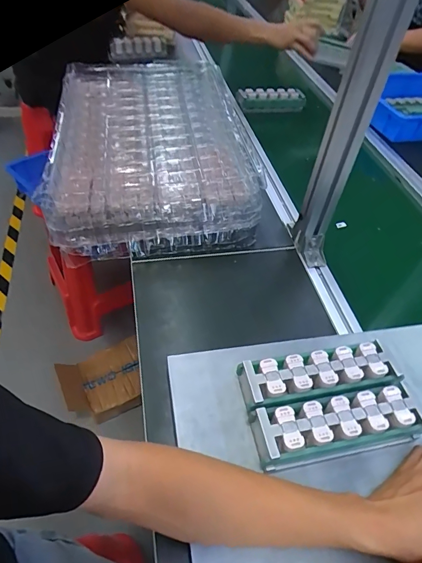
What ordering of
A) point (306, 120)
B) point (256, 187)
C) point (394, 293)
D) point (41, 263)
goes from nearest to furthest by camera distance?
1. point (256, 187)
2. point (394, 293)
3. point (306, 120)
4. point (41, 263)

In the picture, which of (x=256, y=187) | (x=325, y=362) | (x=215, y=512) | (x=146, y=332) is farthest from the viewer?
(x=256, y=187)

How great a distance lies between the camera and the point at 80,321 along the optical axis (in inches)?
52.90

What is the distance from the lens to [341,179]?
1.920 ft

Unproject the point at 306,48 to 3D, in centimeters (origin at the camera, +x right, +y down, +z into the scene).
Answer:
(28.9, -70.4, 112.6)

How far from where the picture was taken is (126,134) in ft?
2.527

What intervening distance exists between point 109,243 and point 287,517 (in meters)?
0.476

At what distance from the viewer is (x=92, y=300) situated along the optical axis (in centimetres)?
129.5

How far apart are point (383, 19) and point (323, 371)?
0.416 metres

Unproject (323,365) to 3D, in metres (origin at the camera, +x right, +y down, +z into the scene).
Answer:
(0.136, 0.101, 0.451)

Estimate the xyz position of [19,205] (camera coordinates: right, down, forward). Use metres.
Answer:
(-0.931, -0.369, 1.813)

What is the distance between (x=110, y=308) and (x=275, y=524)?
1056 mm

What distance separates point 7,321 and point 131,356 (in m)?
0.784

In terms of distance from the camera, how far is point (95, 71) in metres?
0.854

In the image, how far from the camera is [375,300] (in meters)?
0.910

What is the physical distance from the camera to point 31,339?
166.0cm

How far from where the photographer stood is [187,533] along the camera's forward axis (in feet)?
1.132

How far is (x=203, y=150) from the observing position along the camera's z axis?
74.4 centimetres

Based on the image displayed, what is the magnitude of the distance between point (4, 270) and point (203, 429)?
1447 millimetres

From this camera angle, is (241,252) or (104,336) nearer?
(241,252)

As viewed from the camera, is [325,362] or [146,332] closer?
[325,362]

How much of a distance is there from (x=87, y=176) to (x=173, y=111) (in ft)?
0.967

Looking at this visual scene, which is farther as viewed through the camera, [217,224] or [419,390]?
[217,224]
